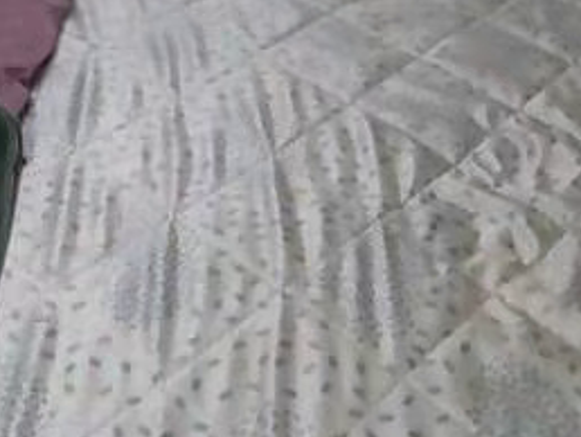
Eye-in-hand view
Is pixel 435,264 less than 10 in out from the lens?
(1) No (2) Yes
1
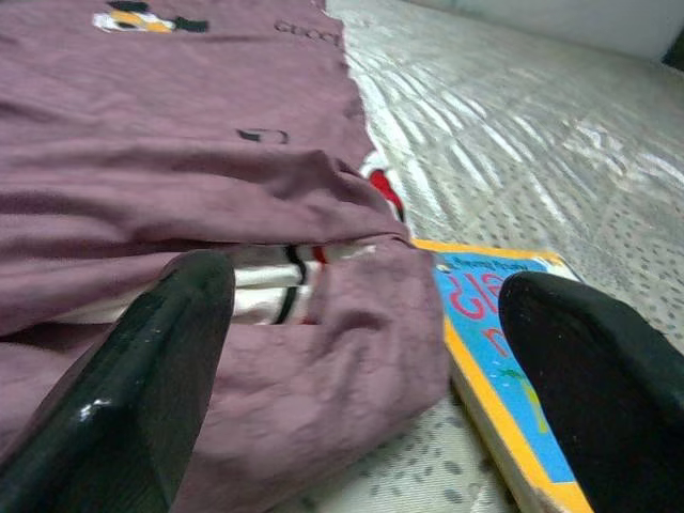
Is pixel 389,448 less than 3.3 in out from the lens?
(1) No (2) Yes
1
